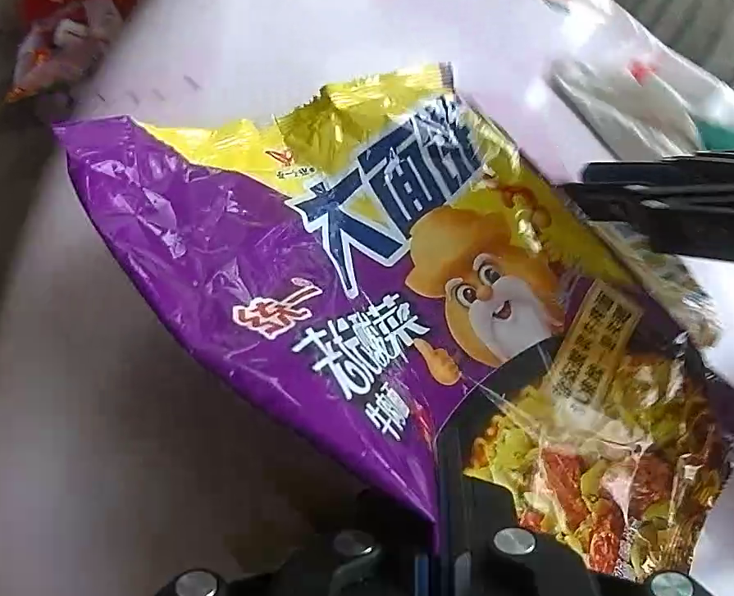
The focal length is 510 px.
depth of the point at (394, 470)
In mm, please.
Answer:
Approximately 87 mm.
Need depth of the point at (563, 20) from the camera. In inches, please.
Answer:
17.8 in from the camera.
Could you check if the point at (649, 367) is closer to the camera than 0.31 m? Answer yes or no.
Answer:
Yes
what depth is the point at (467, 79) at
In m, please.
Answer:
It's 0.302 m away.
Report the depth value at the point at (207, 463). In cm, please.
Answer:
It's roughly 13.4 cm from the lens.
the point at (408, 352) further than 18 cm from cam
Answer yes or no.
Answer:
No
